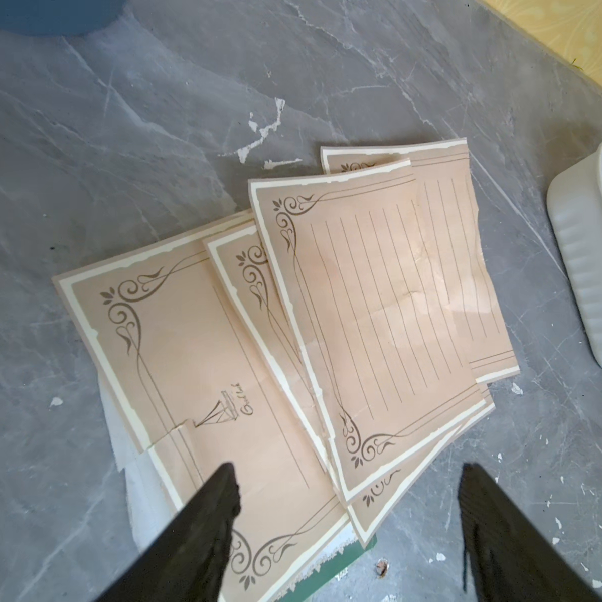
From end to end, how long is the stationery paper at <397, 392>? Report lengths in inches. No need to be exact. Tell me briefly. The maximum extent of the stationery paper at <397, 392> is roughly 7 inches.
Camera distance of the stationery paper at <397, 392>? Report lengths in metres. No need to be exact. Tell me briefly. The camera sees the stationery paper at <397, 392> at a depth of 0.23 metres.
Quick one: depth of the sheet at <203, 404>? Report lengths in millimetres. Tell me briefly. The camera sees the sheet at <203, 404> at a depth of 181 millimetres.
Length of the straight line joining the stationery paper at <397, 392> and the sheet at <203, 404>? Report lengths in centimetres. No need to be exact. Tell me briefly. Between the stationery paper at <397, 392> and the sheet at <203, 404>, the distance is 12 centimetres.
